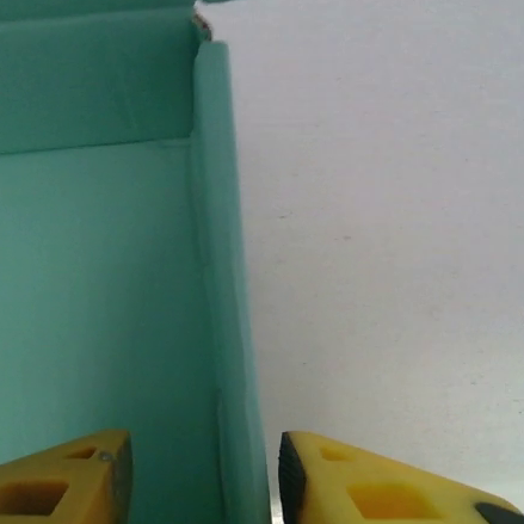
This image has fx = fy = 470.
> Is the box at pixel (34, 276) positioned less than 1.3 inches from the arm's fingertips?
No
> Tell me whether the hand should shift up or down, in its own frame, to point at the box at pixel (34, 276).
Up
